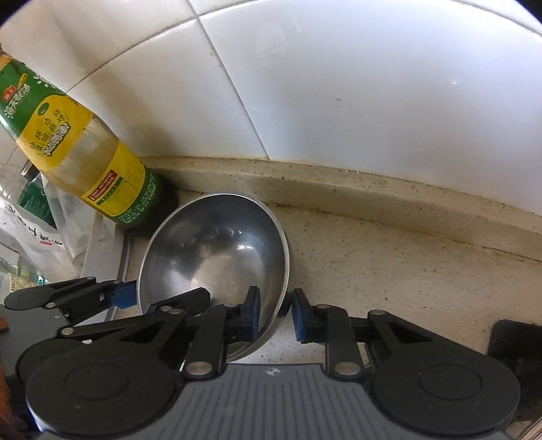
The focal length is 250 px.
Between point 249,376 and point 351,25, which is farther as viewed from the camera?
point 351,25

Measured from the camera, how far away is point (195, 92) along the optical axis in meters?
0.142

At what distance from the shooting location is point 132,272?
0.240 meters

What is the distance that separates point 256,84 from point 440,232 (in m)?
0.164

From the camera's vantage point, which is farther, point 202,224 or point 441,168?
point 202,224

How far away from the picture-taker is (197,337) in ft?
0.229

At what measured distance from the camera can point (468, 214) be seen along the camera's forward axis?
0.430ft

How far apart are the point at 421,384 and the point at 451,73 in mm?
117

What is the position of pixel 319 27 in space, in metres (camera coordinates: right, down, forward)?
(0.020, -0.089, 0.080)

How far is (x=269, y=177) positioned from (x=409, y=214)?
10.8 centimetres

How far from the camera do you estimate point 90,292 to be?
135mm

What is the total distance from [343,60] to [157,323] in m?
0.133

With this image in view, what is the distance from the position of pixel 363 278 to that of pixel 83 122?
9.45 inches

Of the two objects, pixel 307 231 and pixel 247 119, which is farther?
pixel 307 231

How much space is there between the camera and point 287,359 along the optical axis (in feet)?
0.544

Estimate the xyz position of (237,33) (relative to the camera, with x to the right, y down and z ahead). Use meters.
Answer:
(-0.017, -0.098, 0.093)

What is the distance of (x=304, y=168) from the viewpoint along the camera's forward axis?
0.586ft

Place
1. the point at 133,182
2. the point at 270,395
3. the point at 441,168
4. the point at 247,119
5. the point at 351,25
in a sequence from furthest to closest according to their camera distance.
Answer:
the point at 133,182 → the point at 247,119 → the point at 441,168 → the point at 351,25 → the point at 270,395

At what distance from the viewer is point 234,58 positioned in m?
0.109

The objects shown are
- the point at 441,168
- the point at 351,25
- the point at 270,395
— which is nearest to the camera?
the point at 270,395

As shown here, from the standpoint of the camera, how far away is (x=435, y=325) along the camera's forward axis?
143mm

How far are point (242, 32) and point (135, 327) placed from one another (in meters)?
0.134

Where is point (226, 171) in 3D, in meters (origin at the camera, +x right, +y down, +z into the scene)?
(-0.039, -0.052, 0.204)
